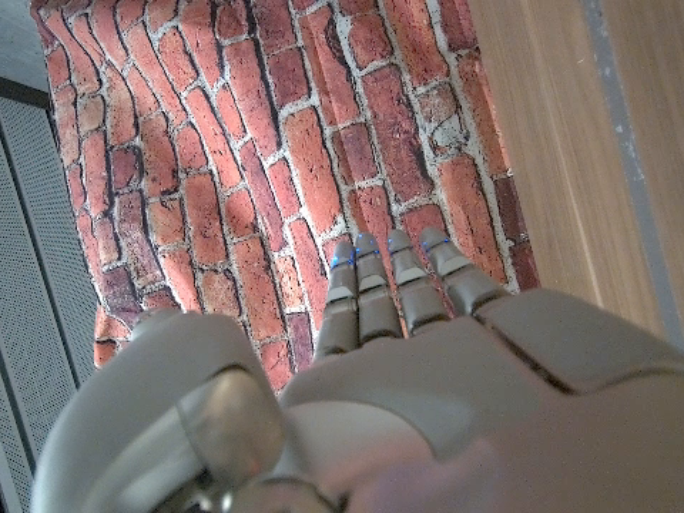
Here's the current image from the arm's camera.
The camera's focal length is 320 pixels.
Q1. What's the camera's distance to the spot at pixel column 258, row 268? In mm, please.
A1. Estimated at 591 millimetres.

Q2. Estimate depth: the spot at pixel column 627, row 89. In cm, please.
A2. About 21.8 centimetres.

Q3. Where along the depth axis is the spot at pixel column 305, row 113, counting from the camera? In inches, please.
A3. The camera is 19.9 inches from the spot at pixel column 305, row 113.

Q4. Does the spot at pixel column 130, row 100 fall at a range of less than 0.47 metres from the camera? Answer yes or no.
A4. no

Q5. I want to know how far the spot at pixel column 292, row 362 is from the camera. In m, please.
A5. The camera is 0.589 metres from the spot at pixel column 292, row 362.

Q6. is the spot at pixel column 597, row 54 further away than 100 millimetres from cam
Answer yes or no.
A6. yes

